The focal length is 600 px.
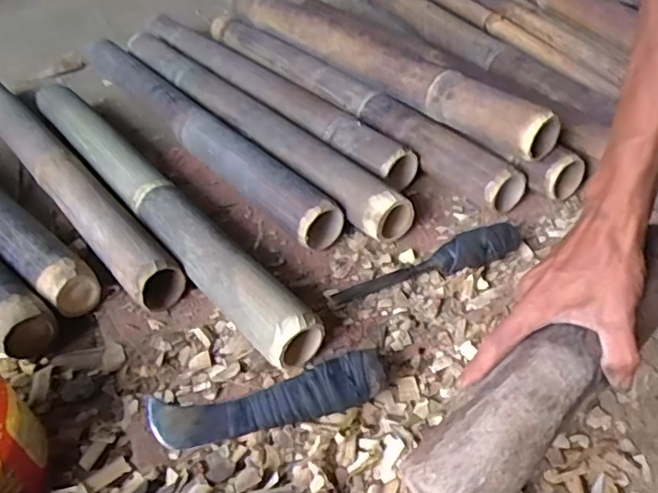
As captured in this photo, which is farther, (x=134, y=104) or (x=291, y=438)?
(x=134, y=104)

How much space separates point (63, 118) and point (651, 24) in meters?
0.760

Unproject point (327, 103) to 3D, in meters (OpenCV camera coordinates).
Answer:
(-0.002, -0.185, 0.772)

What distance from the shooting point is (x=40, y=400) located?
54.9 centimetres

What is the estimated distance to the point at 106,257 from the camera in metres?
0.622

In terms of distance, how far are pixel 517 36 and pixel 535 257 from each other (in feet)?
1.371

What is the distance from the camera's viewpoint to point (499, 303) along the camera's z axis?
1.877 ft

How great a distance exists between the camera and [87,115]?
84.3cm

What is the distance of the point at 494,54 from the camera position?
0.825 meters

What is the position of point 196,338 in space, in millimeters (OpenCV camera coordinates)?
(-127, 88, 573)

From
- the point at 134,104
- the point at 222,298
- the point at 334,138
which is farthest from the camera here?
the point at 134,104

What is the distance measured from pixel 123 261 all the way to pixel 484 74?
0.532 m

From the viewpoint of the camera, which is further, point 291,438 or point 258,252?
point 258,252

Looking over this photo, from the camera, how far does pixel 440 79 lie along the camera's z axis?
66.8cm

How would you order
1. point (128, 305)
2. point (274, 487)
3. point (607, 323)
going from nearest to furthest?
point (607, 323)
point (274, 487)
point (128, 305)

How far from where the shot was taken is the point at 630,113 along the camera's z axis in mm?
377

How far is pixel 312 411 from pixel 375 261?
0.192 metres

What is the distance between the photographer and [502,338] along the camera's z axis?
1.356 feet

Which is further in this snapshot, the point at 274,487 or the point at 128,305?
the point at 128,305

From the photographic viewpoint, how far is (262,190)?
0.649m

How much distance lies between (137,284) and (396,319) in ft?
0.828

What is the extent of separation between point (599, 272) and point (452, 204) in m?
0.303

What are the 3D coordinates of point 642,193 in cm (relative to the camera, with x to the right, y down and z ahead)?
(19.9, -3.4, 37.8)
